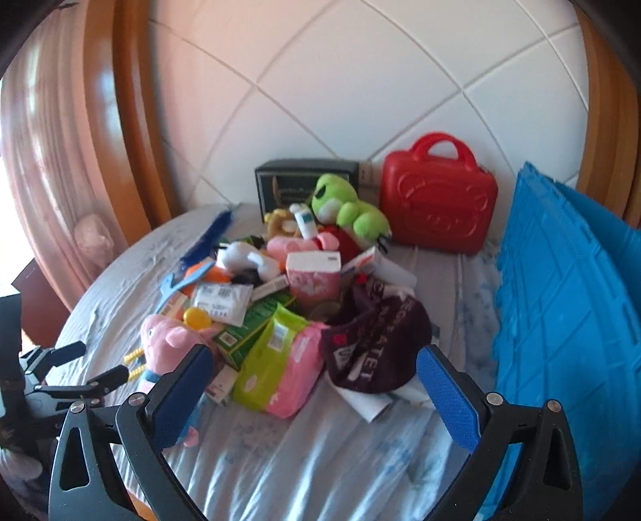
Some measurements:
**distance camera point (405, 370)
No need to be exact. Answer in a sentence.**
The depth is 281 mm.

**Tell me the distance between point (393, 256) and point (387, 297). No need to be exact. Answer in a sentence.**
It's about 210 mm.

**Relative to the camera, is point (247, 469) nearer than point (387, 297)? (yes/no)**
yes

**i need the depth for point (492, 98)
No need to be exact. Answer in a sentence.**
I'd estimate 406 mm.

**Estimate the camera's range to point (393, 256). No need to be exact. Answer in a sentence.**
The camera is 578 mm from point (393, 256).

